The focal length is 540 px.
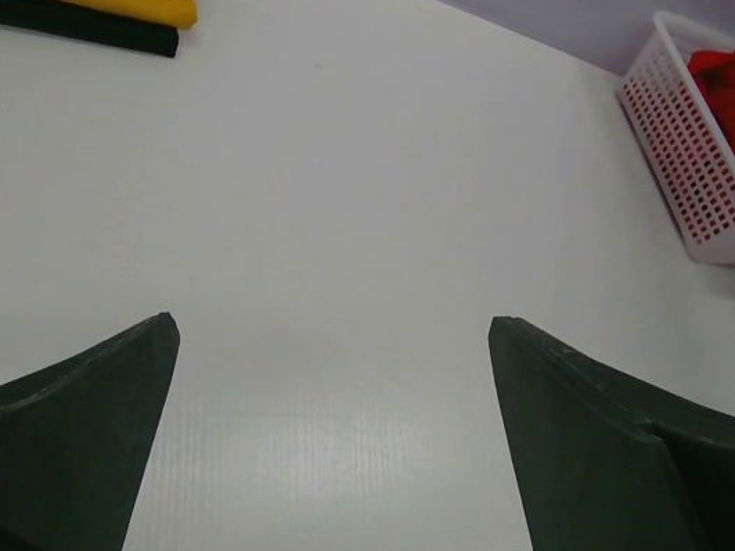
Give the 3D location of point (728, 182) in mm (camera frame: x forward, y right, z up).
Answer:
(595, 398, 103)

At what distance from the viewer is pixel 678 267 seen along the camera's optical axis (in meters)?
0.64

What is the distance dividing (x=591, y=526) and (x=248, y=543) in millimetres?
264

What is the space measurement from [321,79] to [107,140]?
20.7 cm

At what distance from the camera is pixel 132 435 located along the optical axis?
4.66 inches

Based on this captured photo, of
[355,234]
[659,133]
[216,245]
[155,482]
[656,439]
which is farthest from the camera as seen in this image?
[659,133]

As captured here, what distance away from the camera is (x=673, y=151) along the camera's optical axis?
66.8cm

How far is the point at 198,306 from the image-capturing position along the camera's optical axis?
35.2 centimetres

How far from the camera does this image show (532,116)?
63.3 centimetres

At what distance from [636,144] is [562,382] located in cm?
72.6

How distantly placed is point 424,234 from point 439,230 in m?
0.02

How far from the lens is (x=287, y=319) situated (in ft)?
1.24

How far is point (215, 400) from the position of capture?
33.1 cm

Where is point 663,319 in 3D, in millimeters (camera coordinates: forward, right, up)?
(576, 314, -46)

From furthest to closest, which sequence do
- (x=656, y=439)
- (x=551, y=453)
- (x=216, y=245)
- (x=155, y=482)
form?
1. (x=216, y=245)
2. (x=155, y=482)
3. (x=551, y=453)
4. (x=656, y=439)

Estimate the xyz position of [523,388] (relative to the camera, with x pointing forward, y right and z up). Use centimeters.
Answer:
(12.3, 3.5, -2.5)

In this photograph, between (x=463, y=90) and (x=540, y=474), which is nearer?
(x=540, y=474)

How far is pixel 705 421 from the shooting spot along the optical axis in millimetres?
78

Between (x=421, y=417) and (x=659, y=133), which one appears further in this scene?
(x=659, y=133)

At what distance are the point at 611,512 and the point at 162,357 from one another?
105 millimetres

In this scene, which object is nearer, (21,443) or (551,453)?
(21,443)

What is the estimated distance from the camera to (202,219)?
1.249 ft

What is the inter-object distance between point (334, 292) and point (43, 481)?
1.052 feet
